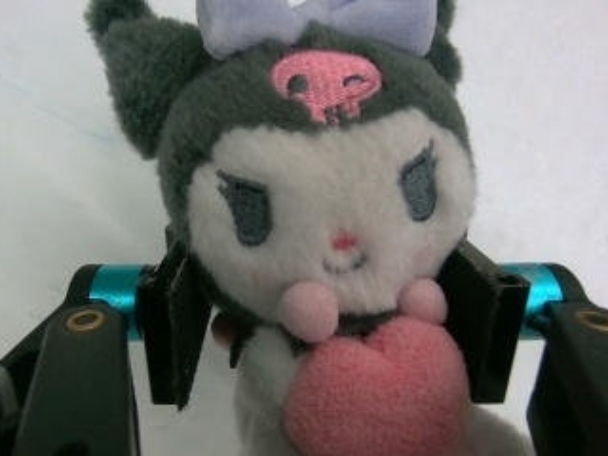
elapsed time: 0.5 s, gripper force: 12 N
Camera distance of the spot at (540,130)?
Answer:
18.1 cm
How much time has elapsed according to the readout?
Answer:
The elapsed time is 0.5 s.
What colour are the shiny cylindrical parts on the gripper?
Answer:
They are a bright metallic teal blue.
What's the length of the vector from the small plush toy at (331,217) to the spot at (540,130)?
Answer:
15.6 cm
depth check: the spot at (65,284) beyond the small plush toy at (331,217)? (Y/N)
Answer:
Y
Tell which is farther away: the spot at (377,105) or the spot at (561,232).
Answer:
The spot at (561,232)
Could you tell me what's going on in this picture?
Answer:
A soft plush character with a dark hood and a white face sits between the two black jaws of a gripper. It has a bow on its head and a plush heart in front of its body. The background is plain and pale.
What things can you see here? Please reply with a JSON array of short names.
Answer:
["plush toy", "pink plush heart", "lavender bow", "black gripper jaws", "pale background surface"]
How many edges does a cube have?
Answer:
Twelve edges
